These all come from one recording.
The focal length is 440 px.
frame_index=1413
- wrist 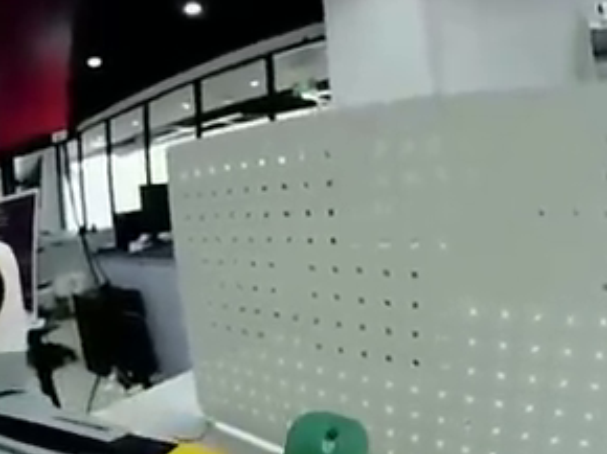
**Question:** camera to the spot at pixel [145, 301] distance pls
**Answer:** 2.47 metres

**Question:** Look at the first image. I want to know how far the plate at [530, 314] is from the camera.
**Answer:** 0.29 metres

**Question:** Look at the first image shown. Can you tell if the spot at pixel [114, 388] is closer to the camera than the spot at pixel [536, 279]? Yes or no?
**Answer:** no

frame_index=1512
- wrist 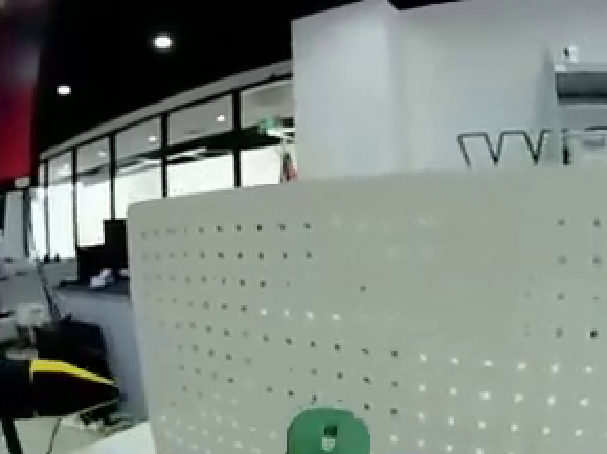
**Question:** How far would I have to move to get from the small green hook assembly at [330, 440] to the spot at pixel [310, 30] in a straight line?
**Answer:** 3.12 metres

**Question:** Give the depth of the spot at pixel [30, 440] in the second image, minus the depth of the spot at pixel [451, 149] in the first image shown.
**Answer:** 1.60 metres

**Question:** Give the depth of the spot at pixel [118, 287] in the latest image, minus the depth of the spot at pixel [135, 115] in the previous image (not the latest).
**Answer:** -2.98 metres

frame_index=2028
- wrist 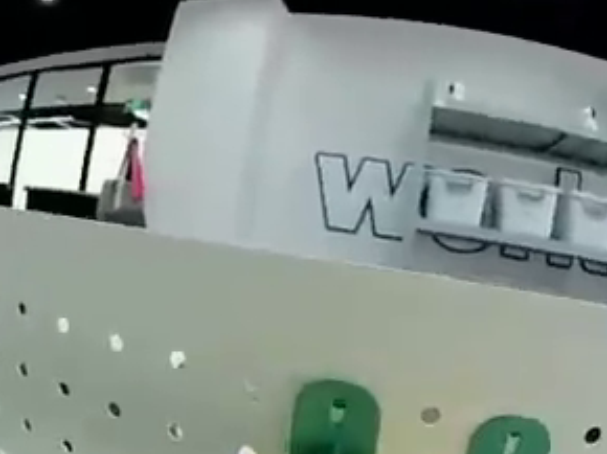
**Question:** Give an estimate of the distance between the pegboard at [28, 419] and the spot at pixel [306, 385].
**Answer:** 0.13 metres

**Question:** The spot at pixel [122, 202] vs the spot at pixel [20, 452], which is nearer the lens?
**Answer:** the spot at pixel [20, 452]

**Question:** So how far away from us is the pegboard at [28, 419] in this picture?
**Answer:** 0.15 metres

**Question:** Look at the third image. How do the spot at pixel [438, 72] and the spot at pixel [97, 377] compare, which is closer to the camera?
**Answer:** the spot at pixel [97, 377]

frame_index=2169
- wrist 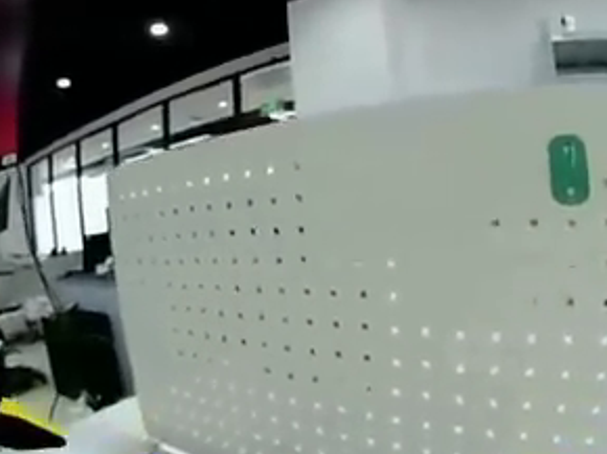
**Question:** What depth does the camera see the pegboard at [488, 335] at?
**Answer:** 0.28 metres

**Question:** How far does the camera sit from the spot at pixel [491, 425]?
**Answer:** 0.28 metres

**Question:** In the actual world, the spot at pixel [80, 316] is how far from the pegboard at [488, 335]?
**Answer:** 2.63 metres

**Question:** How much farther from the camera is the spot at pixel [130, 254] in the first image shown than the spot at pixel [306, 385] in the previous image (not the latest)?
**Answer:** 2.53 metres

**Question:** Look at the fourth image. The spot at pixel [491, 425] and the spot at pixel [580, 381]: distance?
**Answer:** 0.08 metres

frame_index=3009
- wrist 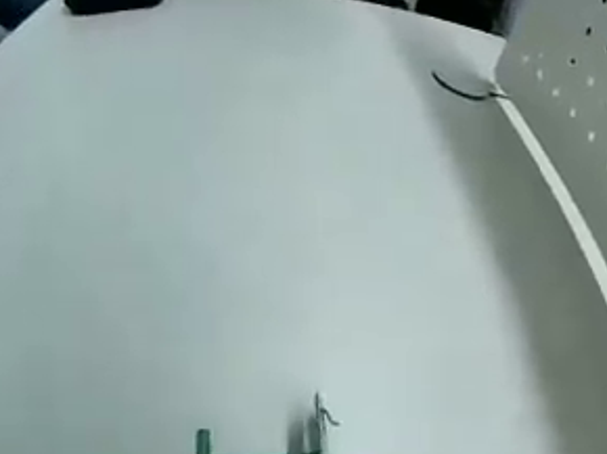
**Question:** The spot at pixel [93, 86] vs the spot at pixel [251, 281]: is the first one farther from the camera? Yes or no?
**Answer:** yes

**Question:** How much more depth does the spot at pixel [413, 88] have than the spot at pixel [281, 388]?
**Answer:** 0.17 metres

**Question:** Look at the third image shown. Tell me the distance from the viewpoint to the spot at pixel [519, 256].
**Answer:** 2.29 metres

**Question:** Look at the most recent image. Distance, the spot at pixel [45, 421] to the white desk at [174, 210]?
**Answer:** 0.11 metres

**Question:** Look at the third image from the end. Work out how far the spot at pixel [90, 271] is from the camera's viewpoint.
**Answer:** 0.14 metres

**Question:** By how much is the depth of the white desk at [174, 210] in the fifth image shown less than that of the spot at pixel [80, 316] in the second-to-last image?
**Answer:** 2.21 metres

